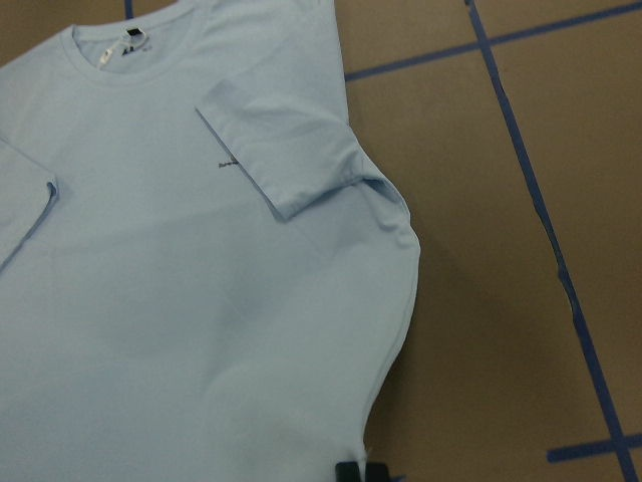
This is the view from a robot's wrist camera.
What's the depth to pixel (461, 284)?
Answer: Around 43.0 cm.
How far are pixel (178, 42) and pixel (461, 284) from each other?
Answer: The distance is about 43.0 cm.
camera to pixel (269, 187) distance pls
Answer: The camera is 48.3 cm from pixel (269, 187).
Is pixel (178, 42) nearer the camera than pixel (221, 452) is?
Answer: No
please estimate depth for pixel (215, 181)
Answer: Somewhere near 49.5 cm.
